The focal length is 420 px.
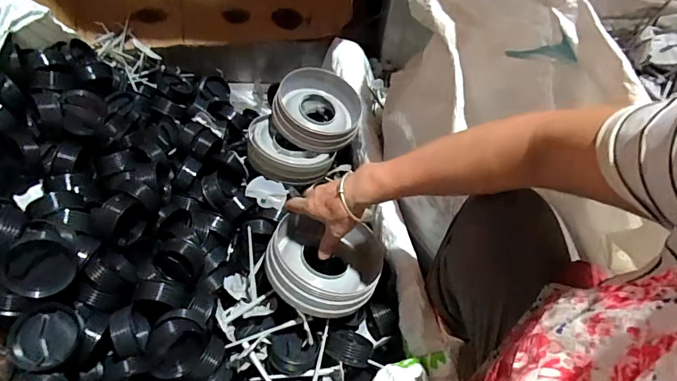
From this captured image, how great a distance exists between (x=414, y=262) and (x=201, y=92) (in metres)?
0.609

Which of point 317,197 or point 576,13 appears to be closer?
point 576,13

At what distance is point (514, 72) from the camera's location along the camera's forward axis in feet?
1.741

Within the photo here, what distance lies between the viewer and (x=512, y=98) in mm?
538

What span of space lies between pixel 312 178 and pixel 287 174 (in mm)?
45

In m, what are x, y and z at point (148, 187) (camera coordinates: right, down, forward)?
(-0.272, -0.004, 0.598)

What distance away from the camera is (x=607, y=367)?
8.88 inches

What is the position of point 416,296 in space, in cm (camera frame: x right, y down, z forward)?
(10.8, 14.7, 58.2)

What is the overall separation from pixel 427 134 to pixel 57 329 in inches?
20.78

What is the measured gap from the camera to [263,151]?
714 mm

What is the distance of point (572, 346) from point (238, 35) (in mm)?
930

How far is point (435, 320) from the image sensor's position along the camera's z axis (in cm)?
56.8

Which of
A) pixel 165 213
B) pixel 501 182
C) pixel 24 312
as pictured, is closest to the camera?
pixel 501 182

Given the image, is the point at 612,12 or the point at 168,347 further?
the point at 612,12

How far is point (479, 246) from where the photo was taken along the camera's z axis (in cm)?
48.6

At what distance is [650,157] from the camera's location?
0.268 meters

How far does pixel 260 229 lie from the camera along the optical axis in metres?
0.676

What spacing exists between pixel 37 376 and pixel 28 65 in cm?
49.6

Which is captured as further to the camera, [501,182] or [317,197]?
[317,197]

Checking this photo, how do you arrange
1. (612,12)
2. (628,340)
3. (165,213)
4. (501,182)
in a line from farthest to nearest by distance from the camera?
(612,12)
(165,213)
(501,182)
(628,340)

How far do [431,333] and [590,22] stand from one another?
0.409 m

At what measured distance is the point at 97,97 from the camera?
2.247ft

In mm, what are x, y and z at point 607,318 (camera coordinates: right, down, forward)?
(153, 73, 239)
